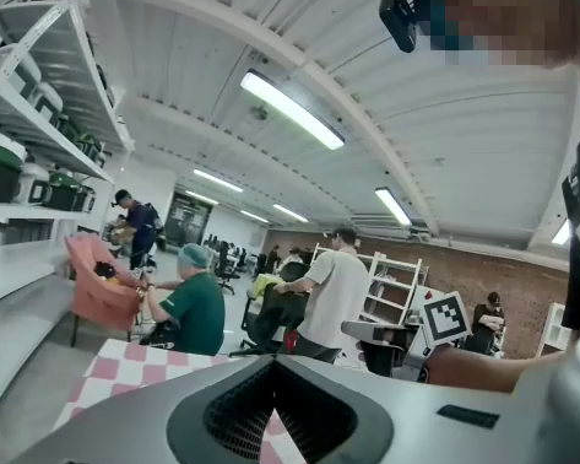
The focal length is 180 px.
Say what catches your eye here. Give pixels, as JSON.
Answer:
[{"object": "cloth", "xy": [281, 437]}]

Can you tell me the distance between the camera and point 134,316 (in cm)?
108.5

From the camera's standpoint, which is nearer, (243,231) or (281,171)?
(281,171)

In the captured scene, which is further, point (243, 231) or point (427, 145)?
point (243, 231)

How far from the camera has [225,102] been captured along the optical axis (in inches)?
88.95

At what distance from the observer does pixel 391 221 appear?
13.306 ft

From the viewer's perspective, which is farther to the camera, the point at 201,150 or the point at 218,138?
the point at 201,150

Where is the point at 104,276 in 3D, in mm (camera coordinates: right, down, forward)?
(-1596, 327, 1123)

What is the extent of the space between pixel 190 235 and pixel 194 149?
2.660 metres

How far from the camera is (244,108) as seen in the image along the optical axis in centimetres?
233.8

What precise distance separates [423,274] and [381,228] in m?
1.385

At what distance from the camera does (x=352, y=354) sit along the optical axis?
285.6cm

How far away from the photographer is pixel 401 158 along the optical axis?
2311mm

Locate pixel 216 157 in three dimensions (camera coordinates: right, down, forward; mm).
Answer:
(-1667, -1772, 4057)

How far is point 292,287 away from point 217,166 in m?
4.326

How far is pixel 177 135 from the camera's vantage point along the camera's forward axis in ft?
10.891

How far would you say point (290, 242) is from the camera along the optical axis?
5.865 meters

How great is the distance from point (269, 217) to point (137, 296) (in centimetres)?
484.7
